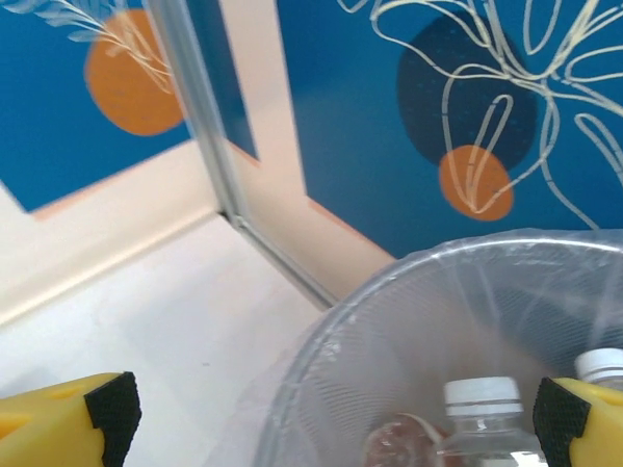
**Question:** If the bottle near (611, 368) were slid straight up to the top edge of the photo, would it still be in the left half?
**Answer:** no

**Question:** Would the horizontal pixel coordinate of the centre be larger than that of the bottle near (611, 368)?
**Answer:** no

